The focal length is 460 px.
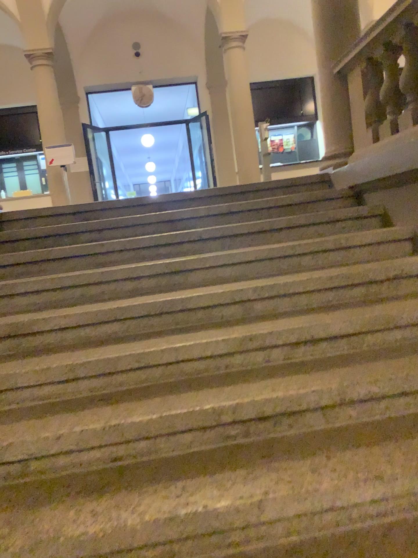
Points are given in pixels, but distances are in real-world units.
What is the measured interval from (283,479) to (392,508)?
0.33 m

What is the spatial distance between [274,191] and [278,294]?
4.31ft

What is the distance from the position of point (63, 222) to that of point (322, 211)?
5.85ft

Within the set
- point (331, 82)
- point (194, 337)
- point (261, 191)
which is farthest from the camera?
point (331, 82)

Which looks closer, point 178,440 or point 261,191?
point 178,440

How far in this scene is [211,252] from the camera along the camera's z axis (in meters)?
2.69

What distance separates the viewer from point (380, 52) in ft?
10.8

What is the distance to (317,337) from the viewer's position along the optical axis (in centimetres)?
200

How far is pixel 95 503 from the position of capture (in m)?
1.35

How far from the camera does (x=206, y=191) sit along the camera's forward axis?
3.54 meters

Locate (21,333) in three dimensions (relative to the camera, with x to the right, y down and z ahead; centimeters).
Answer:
(-88, 29, 218)

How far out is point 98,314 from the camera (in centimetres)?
223

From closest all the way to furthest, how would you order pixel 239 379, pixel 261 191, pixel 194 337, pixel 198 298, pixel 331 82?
1. pixel 239 379
2. pixel 194 337
3. pixel 198 298
4. pixel 261 191
5. pixel 331 82

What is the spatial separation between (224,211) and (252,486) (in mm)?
2157

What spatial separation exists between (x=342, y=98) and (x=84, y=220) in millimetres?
2348

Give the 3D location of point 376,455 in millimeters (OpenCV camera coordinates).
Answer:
(516, 558, 1411)

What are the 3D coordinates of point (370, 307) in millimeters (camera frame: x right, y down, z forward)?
(739, 157, 2104)

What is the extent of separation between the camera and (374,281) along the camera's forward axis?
226 centimetres

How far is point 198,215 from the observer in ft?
10.4

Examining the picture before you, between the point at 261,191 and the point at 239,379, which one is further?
the point at 261,191

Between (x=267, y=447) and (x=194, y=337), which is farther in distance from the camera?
(x=194, y=337)

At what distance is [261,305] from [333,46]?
284 cm

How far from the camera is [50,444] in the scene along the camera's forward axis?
61.4 inches
